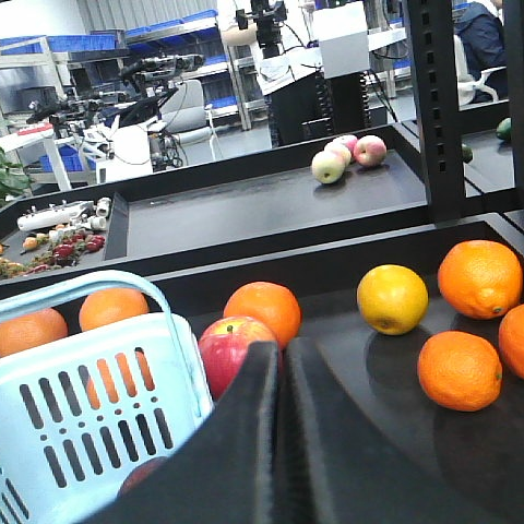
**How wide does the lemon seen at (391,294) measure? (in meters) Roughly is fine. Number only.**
0.08

